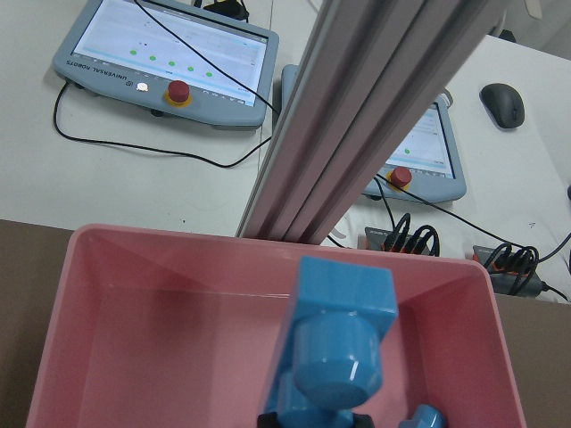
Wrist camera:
<question>Find the distance between the spot at pixel (132, 54) and the camera. In mm, please. Answer in a sentence.</question>
<answer>The spot at pixel (132, 54) lies at roughly 609 millimetres from the camera.</answer>
<question>Figure out the depth difference between the spot at pixel (514, 68) and the closer spot at pixel (367, 167)
In mm, please. Answer in a sentence.</question>
<answer>Taking the spot at pixel (367, 167) as the reference, the spot at pixel (514, 68) is farther away by 695 millimetres.</answer>
<question>How far is the spot at pixel (539, 391) from me, looking through this camera (mm)? Answer in a sentence.</question>
<answer>Measured from the camera, the spot at pixel (539, 391) is 431 millimetres away.</answer>
<question>What's the distance from my viewpoint to the spot at pixel (315, 46) (mm)? Answer in a sentence.</question>
<answer>Looking through the camera, the spot at pixel (315, 46) is about 186 millimetres away.</answer>
<question>Which is the more distant of the spot at pixel (510, 166) and the spot at pixel (55, 382)? Answer in a sentence.</question>
<answer>For the spot at pixel (510, 166) versus the spot at pixel (55, 382), the deeper object is the spot at pixel (510, 166).</answer>
